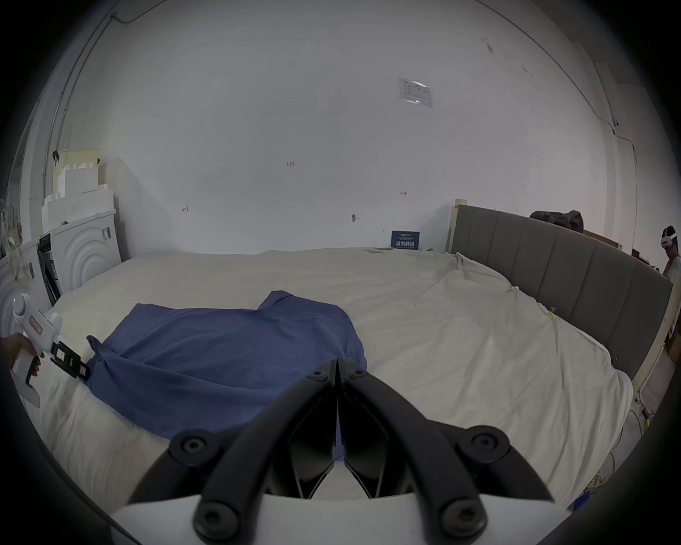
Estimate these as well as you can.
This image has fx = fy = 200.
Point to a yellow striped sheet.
The camera can't see the yellow striped sheet from here.
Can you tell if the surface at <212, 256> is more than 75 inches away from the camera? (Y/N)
N
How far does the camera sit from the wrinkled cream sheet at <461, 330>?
Judging by eye, the wrinkled cream sheet at <461, 330> is 17.1 inches from the camera.
